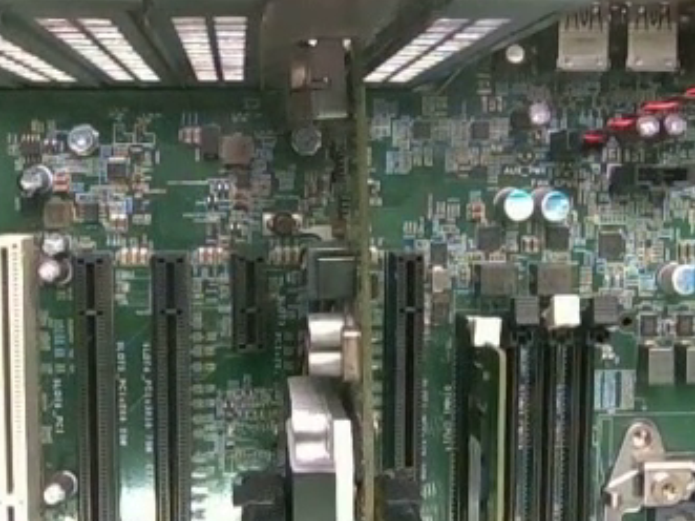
From this vantage point, how far off is the spot at x=633, y=385 in centimeters?
=> The spot at x=633, y=385 is at a depth of 23.6 centimetres.
Between the gpu @ x=322, y=501 and the motherboard @ x=177, y=194, which is at greater depth?
=> In this photo, of the gpu @ x=322, y=501 and the motherboard @ x=177, y=194, the more distant one is the motherboard.
Which sits further from the lens, the spot at x=324, y=480 or the spot at x=175, y=393?
=> Given the spot at x=175, y=393 and the spot at x=324, y=480, the farther one from the lens is the spot at x=175, y=393.
Where along the depth axis is the capacitors @ x=519, y=204, counting from the camera in centimeters?
=> The image puts the capacitors @ x=519, y=204 at a depth of 22.2 centimetres.
How far does the spot at x=563, y=206 lie from the point of view of this shot in centimeters?
=> The camera sees the spot at x=563, y=206 at a depth of 22.5 centimetres.
What's the depth of the spot at x=565, y=435 in this frame in centimeters?
=> The distance from the camera to the spot at x=565, y=435 comes out to 23.4 centimetres.
